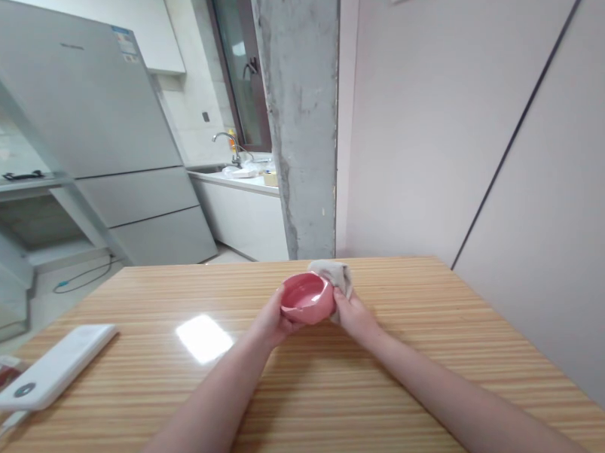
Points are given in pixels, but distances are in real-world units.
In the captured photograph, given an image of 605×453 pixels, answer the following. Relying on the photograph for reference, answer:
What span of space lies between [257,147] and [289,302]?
2024 millimetres

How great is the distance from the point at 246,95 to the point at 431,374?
229.4cm

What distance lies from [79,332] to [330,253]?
0.691m

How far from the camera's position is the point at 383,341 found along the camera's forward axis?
1.012 feet

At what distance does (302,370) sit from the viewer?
33.8cm

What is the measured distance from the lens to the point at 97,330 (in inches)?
16.39

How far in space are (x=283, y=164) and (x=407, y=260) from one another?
0.563m

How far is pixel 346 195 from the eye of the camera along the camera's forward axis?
75.5cm

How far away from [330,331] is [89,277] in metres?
2.246

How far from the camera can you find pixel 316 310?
14.00 inches

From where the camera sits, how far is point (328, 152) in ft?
2.137

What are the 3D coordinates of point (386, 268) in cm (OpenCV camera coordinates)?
(21.6, 14.3, 58.5)

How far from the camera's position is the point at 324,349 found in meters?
0.372

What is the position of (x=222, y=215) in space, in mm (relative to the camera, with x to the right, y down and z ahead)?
(-567, -102, 1680)

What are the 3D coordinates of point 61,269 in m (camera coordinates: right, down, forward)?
(-2.037, 0.482, 1.998)

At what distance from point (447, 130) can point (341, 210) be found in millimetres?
397

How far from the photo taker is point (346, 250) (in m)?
0.896

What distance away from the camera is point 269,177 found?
1.133 metres
